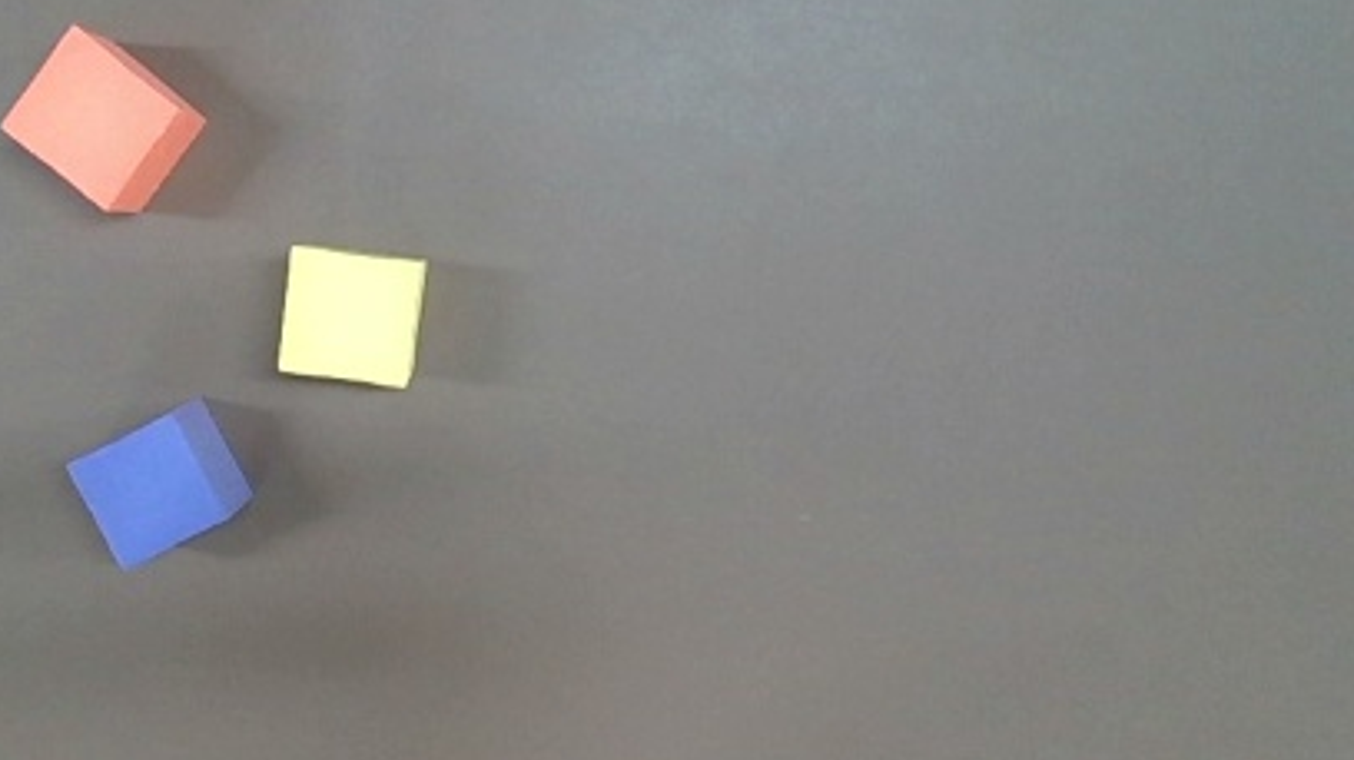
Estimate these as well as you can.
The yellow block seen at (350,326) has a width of 2.4 inches.
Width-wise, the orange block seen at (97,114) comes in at 2.9 inches.
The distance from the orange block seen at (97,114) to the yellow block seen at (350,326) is 6.0 inches.
